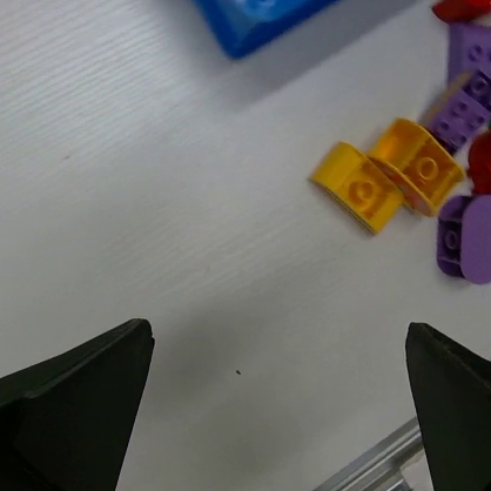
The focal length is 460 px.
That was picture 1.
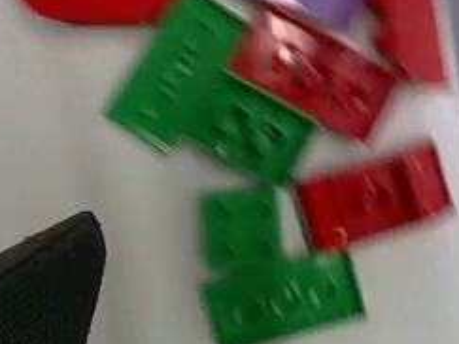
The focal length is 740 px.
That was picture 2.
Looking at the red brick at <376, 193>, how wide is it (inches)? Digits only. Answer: 1.1
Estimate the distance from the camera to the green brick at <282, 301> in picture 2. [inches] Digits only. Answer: 12.3
